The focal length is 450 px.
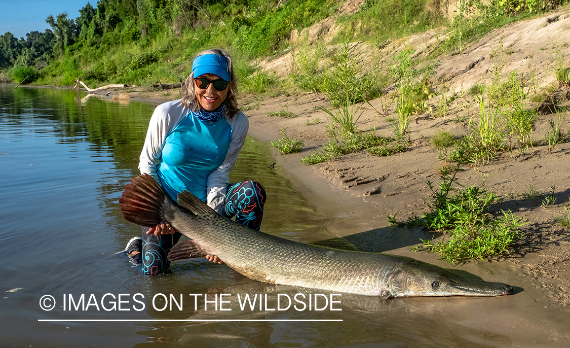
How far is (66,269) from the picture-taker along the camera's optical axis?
3.80 m

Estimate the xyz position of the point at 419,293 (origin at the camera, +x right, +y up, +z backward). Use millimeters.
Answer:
(947, -838, -3154)

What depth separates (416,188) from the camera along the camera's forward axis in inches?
210

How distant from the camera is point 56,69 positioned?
47250 millimetres

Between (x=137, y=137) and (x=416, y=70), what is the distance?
655 centimetres

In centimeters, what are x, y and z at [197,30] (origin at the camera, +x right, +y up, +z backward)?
(-676, 1108, -3466)

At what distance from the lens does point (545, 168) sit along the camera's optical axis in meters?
5.07

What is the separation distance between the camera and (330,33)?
19.2 metres

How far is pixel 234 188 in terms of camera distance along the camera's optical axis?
3.81m

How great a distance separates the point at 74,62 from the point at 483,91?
47.2 meters

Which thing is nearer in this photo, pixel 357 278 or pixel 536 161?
pixel 357 278

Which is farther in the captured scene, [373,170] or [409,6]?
[409,6]

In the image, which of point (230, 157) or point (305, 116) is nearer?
point (230, 157)

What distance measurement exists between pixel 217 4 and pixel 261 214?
34915 mm

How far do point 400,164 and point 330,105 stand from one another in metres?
4.15

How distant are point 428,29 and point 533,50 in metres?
5.28

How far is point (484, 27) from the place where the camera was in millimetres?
10914

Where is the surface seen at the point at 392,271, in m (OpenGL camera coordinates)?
(0.77, -0.70, -3.21)

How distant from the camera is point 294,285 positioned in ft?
11.1

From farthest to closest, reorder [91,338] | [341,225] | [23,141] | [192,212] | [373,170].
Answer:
[23,141], [373,170], [341,225], [192,212], [91,338]

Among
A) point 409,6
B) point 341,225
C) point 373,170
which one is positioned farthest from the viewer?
point 409,6

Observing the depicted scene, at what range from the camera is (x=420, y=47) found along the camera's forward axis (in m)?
12.0

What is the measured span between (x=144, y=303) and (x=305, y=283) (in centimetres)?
119
